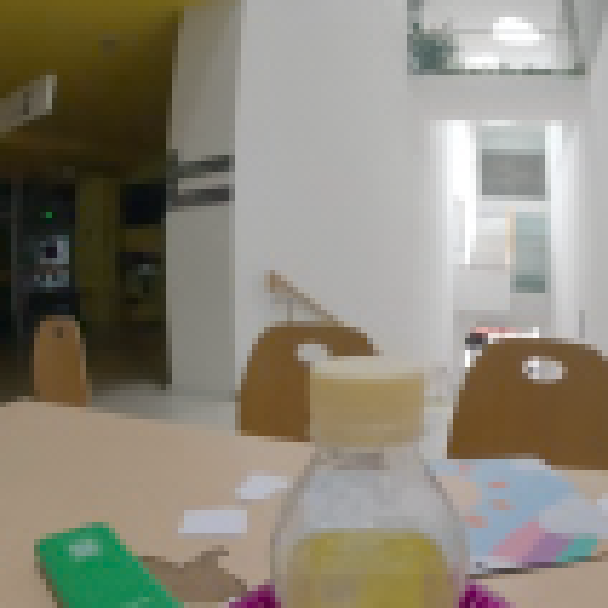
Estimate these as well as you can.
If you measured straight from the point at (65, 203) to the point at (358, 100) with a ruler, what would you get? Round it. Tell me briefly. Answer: roughly 6.3 m
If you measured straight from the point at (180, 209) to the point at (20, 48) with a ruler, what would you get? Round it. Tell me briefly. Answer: roughly 2.3 m
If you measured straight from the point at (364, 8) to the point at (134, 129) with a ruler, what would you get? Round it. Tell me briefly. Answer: roughly 3.4 m
